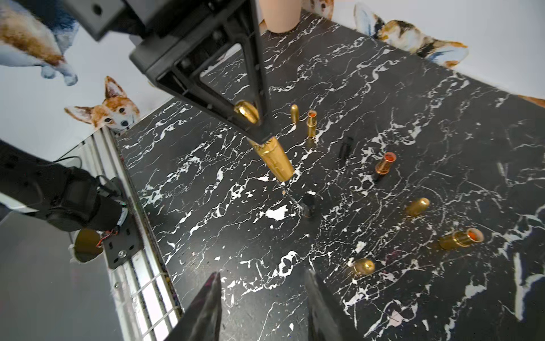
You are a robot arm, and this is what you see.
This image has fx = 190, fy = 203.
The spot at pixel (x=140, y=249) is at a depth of 37.7 centimetres.
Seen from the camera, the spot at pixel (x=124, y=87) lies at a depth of 56.1 centimetres.
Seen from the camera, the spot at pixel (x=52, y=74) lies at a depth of 45.9 centimetres.
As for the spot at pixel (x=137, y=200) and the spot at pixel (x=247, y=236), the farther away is the spot at pixel (x=137, y=200).
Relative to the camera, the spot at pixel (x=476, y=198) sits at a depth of 30.4 centimetres.
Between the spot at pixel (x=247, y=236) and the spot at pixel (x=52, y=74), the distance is 59.2 centimetres.
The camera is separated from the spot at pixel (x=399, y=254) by 29.2 centimetres.
